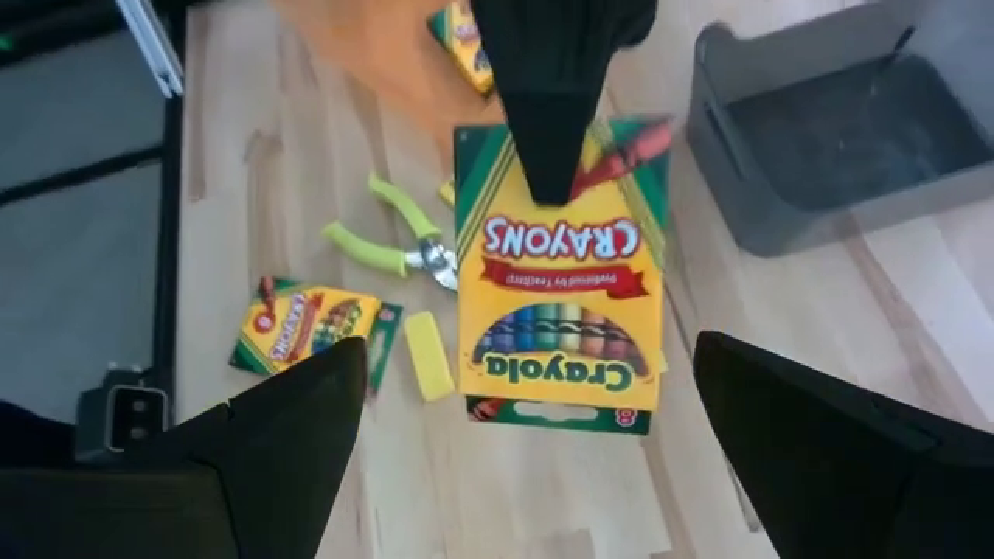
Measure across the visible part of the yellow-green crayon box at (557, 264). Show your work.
Physical span ≈ 6.4 cm
Edge pixels: (458, 264), (660, 264)
Span in pixels = 660 - 458 = 202 px
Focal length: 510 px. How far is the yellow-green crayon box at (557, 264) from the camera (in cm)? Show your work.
Depth = focal length * physical span / span in pixels = 510 * 6.4 / 202 = 16.2 cm
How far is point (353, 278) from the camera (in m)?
0.377
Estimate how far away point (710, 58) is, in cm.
31.9
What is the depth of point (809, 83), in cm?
36.8
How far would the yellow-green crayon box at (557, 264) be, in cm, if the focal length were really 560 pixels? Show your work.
Depth = focal length * physical span / span in pixels = 560 * 6.4 / 202 = 17.7 cm
